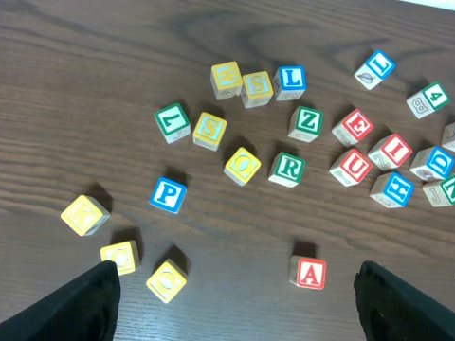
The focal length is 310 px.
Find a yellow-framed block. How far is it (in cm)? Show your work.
Position in the image: (243, 166)
Edge pixels: (232, 178), (251, 154)
Size in pixels = sqrt((251 - 232)^2 + (178 - 154)^2) = 31 px
Actual size: about 3.3 cm
Distance from the camera = focal length * actual size / size in pixels = 310 * 3.3 / 31 = 33.0 cm
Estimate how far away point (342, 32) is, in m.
0.415
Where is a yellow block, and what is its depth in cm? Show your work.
Position in the image: (120, 252)
Edge pixels: (117, 243), (124, 274)
Size in pixels = sqrt((124 - 117)^2 + (274 - 243)^2) = 32 px
Actual size: about 3.1 cm
Distance from the camera = focal length * actual size / size in pixels = 310 * 3.1 / 32 = 30.0 cm
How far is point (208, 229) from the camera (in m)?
0.349
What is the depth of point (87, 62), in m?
0.367
